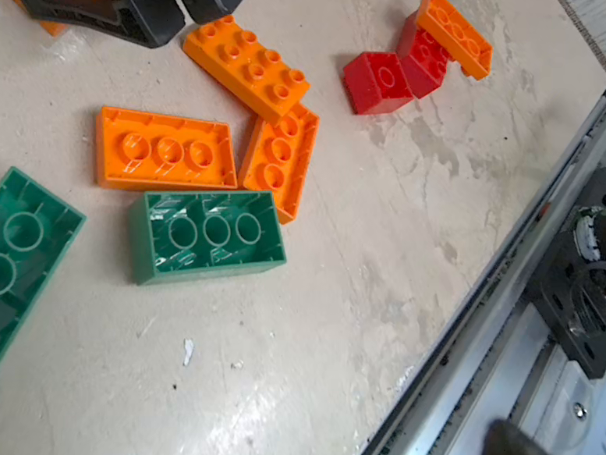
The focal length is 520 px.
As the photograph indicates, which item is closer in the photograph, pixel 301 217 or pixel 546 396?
pixel 301 217

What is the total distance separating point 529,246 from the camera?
41.0 centimetres

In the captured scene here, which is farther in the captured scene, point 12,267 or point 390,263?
point 390,263

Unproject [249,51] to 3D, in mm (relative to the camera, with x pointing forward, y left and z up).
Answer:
(267, 29, 88)

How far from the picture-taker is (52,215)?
181 millimetres

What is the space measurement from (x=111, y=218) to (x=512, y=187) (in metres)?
0.32

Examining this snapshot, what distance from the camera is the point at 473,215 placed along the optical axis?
379 millimetres

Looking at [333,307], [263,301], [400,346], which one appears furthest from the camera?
[400,346]

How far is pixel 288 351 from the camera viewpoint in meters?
0.25

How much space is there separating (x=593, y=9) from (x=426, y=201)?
1.490 feet

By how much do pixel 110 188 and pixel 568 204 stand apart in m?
0.38

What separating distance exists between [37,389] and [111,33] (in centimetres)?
12.5

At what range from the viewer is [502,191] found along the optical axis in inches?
16.22

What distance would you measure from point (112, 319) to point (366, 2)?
283mm

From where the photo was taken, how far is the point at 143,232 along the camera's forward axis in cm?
20.4

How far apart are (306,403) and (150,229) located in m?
0.11

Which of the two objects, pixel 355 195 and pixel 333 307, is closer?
pixel 333 307

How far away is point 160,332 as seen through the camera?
0.709ft

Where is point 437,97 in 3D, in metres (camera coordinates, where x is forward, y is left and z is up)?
(0.397, -0.097, 0.092)

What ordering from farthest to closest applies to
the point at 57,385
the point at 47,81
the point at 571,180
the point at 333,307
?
the point at 571,180
the point at 333,307
the point at 47,81
the point at 57,385

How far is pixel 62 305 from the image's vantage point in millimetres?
194

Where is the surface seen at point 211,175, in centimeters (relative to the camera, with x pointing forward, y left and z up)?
(24.3, 4.4, 2.4)

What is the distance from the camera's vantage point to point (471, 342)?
338 millimetres
